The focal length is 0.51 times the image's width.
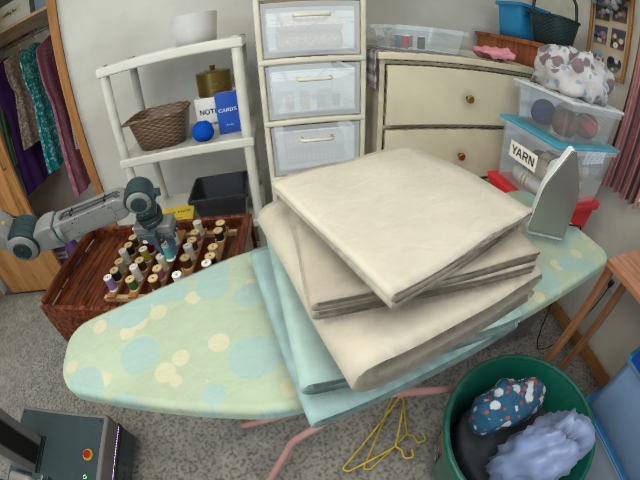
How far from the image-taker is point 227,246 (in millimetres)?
1039

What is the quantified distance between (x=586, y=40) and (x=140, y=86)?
1987 millimetres

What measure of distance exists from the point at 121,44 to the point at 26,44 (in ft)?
4.44

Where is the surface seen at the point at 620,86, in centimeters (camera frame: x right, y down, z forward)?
(127.2, -65.0, 83.7)

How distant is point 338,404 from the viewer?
0.39 m

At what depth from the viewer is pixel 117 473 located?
80.9cm

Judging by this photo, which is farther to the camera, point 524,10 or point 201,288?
point 524,10

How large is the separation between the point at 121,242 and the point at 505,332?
4.081 feet

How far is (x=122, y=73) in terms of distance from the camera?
113.2 cm

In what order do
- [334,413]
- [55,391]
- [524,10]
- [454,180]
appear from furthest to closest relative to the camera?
[55,391], [524,10], [454,180], [334,413]

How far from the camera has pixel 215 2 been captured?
1045 millimetres

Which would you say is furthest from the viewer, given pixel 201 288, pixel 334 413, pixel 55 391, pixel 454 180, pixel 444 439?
pixel 55 391

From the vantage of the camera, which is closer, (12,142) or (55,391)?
(55,391)

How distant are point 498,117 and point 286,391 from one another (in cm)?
116.3

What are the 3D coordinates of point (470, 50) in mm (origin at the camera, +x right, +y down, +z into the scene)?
(761, -959, 1323)

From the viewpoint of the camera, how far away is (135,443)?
41.07 inches

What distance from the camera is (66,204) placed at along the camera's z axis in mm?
2139

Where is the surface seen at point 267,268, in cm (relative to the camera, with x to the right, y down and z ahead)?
(-10.0, 5.4, 61.1)

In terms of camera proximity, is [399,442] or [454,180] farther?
[399,442]

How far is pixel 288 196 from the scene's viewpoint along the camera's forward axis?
1.562ft

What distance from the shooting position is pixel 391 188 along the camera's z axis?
0.47m

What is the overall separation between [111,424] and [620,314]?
219.8 centimetres

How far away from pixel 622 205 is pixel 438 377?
3.771 ft
